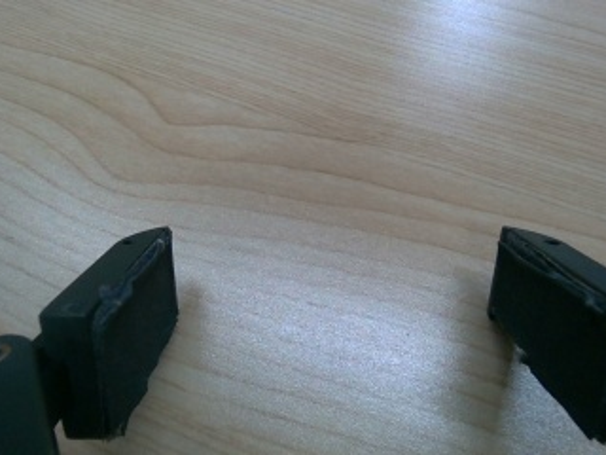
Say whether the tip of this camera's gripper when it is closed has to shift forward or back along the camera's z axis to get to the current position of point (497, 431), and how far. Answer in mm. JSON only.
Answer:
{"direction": "back", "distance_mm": 19}

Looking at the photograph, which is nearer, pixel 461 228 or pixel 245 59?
pixel 461 228

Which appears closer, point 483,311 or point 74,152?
point 483,311

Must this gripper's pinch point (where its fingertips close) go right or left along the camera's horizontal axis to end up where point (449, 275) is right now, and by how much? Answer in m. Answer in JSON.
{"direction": "right", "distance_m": 0.032}

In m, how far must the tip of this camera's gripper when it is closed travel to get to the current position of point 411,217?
0.03

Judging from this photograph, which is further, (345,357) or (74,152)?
(74,152)

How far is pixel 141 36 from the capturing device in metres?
0.15

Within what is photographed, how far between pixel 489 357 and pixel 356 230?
0.151 feet

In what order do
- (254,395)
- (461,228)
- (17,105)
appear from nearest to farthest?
(254,395) < (461,228) < (17,105)

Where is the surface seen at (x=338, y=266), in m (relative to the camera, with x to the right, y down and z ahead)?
(0.009, 0.010, 0.112)

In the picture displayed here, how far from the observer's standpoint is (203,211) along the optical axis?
0.391 feet

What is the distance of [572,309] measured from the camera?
0.06 metres

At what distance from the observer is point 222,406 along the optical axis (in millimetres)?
95

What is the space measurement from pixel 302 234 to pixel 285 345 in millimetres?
31

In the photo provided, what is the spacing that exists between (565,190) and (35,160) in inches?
6.41

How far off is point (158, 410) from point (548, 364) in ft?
0.27

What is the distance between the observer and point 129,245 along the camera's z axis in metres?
0.08

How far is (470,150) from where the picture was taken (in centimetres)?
13.0

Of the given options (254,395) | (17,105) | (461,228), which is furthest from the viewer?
(17,105)

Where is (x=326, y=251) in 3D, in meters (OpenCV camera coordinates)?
(0.007, 0.007, 0.114)

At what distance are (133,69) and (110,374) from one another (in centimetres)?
12.0

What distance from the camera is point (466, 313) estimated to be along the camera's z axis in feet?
0.35

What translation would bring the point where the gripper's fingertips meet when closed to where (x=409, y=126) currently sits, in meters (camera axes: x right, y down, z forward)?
(0.028, -0.039, 0.022)

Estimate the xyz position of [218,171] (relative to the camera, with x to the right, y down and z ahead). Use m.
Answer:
(-0.026, -0.017, 0.126)

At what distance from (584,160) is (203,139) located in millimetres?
119

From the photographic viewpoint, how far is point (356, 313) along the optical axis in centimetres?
10.6

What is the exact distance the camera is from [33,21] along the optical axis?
15.9cm
